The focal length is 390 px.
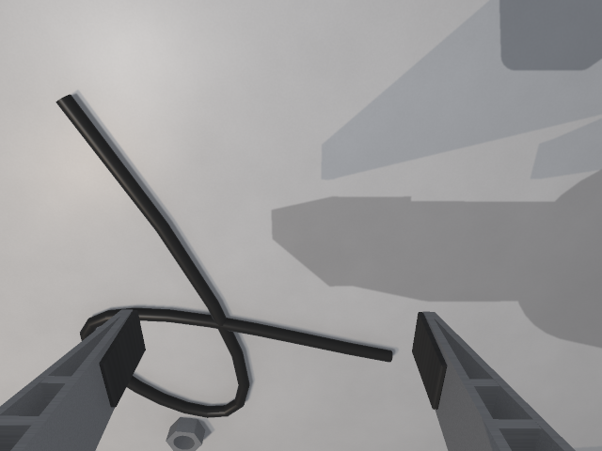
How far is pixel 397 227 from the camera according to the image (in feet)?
0.63

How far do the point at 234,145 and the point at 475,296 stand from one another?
0.15 metres

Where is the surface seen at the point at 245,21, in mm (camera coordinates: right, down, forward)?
(-22, -80, 153)

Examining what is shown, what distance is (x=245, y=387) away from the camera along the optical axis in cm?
22.8

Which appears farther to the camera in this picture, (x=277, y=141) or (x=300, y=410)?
(x=300, y=410)

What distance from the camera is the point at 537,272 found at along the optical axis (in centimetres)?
20.5

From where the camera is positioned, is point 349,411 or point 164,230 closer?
point 164,230

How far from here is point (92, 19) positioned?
0.15 m

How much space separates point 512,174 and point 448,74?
5.7 centimetres

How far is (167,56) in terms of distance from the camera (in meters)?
0.16

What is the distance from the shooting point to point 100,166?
6.98 inches

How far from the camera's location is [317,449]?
0.859 ft

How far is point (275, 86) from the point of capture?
164 mm

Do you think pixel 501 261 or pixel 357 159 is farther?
pixel 501 261

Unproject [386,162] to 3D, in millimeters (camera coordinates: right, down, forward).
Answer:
(39, -29, 178)

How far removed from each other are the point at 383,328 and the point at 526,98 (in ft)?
0.44

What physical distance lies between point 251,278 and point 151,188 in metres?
0.07
